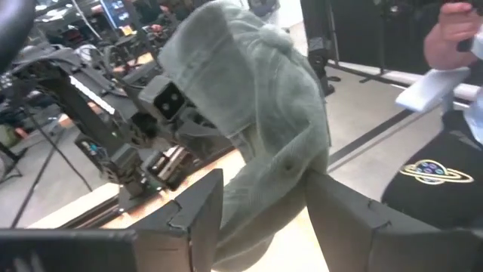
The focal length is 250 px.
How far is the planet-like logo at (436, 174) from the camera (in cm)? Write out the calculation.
Physical size ≈ 6.4 cm
Edge pixels: (433, 184), (441, 164)
Size in the image = sqrt((441 - 433)^2 + (184 - 164)^2) = 22 px
Distance = focal length * physical size / size in the image = 250 * 6.4 / 22 = 72.7 cm
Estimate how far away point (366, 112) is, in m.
1.914
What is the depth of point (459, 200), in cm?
64.7
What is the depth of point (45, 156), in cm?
369.7
